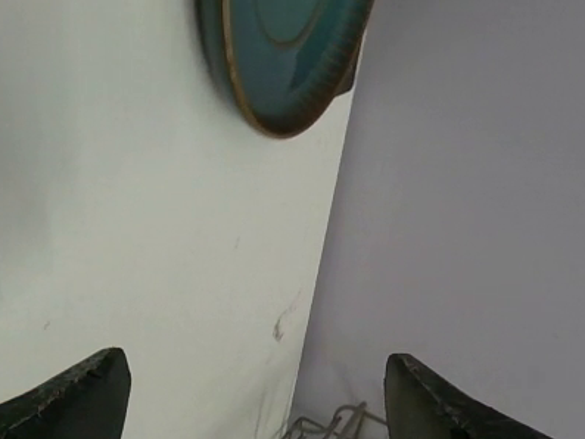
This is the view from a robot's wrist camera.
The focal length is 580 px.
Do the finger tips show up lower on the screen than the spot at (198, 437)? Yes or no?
No
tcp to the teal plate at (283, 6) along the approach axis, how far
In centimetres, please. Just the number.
16.1
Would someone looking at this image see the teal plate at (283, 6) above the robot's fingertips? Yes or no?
Yes
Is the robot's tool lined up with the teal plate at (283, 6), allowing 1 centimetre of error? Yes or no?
No
